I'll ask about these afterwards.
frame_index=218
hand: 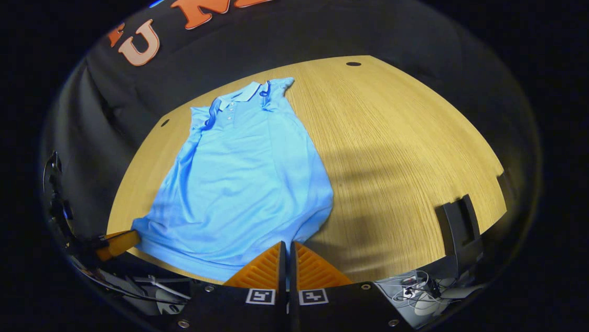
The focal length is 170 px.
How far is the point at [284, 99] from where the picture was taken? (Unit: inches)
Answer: 13.8
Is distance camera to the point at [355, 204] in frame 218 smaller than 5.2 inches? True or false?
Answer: False.
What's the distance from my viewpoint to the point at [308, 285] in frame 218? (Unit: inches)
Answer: 3.0
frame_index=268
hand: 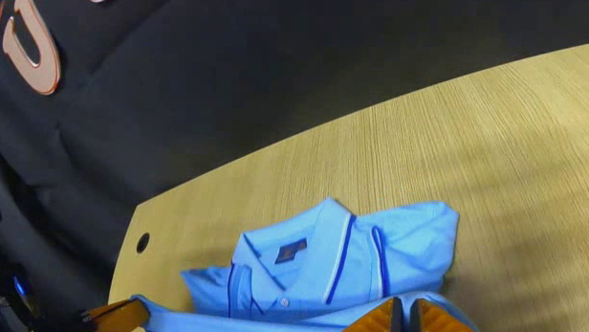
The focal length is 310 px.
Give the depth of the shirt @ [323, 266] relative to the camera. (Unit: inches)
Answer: 10.7
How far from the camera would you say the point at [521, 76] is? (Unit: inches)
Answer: 11.2
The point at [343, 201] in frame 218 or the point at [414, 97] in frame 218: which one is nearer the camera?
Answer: point at [343, 201] in frame 218
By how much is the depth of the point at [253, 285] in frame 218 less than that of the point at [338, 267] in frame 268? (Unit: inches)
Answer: 7.5
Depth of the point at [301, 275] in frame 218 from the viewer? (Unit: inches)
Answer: 3.4
